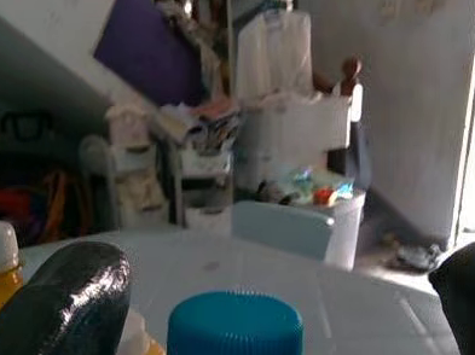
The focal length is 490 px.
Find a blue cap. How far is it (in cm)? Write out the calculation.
Pixel: (236, 349)
Endpoints: (167, 351), (302, 351)
Size in the image = 302 - 167 = 135 px
Real size ~ 3.0 cm
Distance = focal length * real size / size in the image = 490 * 3.0 / 135 = 10.9 cm
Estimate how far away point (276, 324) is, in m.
0.11
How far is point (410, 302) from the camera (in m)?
0.62
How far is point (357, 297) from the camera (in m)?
0.63
